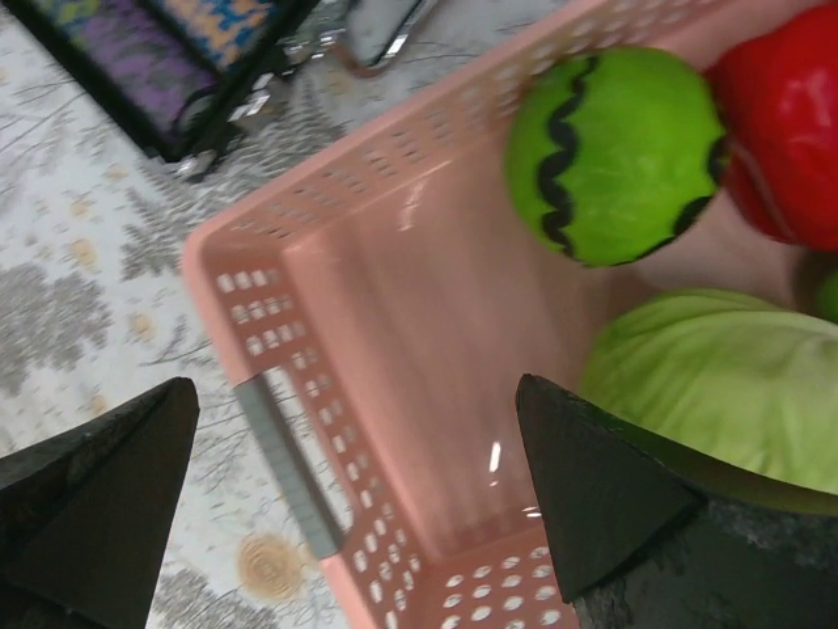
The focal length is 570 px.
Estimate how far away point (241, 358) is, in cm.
23.2
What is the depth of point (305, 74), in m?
0.296
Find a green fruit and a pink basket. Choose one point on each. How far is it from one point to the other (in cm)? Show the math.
Green fruit: pixel (613, 157), depth: about 19.2 cm
Pink basket: pixel (379, 285), depth: about 29.6 cm
Difference in the image plane: about 8.5 cm
Depth difference = 29.6 - 19.2 = 10.4 cm
Distance = sqrt(difference in the image plane^2 + depth difference^2) = sqrt(8.5^2 + 10.4^2) = 13.4 cm
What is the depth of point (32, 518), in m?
0.076
